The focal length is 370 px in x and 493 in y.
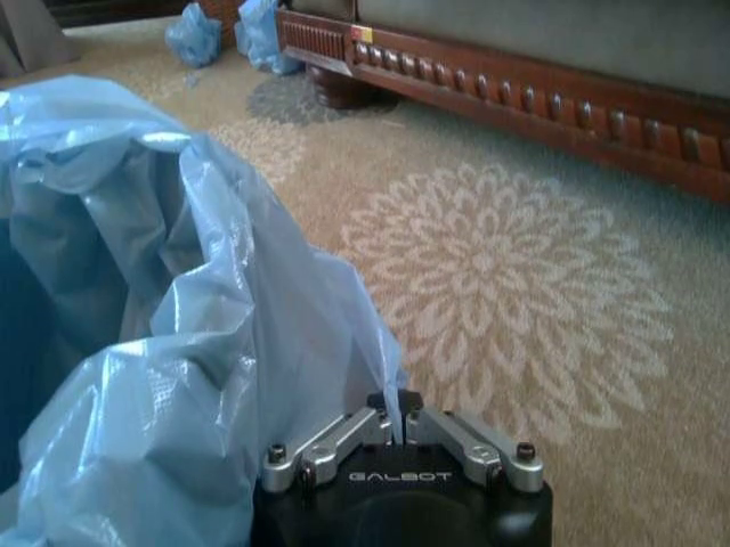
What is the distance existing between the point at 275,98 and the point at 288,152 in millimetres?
265

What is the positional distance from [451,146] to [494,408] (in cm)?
46.1

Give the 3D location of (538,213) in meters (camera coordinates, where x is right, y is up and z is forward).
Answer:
(0.269, 0.078, 0.586)

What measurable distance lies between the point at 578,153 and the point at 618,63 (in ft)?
0.307

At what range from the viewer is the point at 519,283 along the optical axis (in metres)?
0.498

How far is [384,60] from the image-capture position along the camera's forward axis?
27.77 inches

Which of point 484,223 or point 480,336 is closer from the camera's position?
point 480,336

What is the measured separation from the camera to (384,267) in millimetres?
541

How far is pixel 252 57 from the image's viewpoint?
1122 millimetres

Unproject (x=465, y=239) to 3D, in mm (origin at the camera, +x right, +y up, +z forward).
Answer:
(147, 45, 563)

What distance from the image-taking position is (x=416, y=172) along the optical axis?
2.268 feet

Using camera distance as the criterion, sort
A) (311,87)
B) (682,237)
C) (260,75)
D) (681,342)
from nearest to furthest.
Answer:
(681,342) < (682,237) < (311,87) < (260,75)

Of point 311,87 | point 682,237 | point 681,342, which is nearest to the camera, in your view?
point 681,342

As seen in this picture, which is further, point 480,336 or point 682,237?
point 682,237

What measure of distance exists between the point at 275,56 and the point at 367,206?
64.3cm

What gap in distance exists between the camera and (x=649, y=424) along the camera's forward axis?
36.7cm

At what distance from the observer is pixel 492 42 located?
567 millimetres

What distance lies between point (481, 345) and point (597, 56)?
322mm

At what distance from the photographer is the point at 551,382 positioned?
1.331ft

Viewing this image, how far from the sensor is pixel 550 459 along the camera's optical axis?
1.166 ft

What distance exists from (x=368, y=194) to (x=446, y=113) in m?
0.295

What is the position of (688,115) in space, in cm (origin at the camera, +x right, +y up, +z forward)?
(37.0, 14.2, 42.7)

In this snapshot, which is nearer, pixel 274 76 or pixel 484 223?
pixel 484 223
